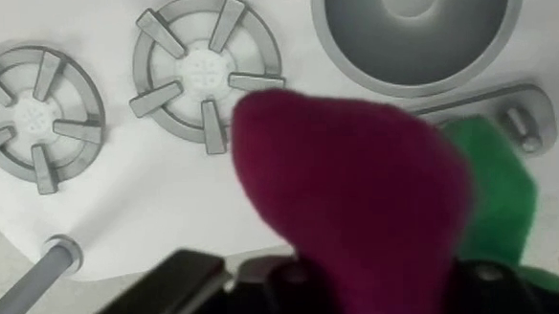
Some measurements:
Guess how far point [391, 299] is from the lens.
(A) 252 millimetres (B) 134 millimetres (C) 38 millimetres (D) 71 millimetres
B
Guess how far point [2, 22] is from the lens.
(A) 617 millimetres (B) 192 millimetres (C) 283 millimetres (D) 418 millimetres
A
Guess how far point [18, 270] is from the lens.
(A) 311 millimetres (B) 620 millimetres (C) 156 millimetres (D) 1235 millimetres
D
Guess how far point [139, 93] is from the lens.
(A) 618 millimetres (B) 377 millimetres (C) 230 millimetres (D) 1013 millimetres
A
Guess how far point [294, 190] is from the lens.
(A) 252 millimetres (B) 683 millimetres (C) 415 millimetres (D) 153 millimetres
D
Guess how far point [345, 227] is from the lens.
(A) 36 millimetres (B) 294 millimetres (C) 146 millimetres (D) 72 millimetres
C
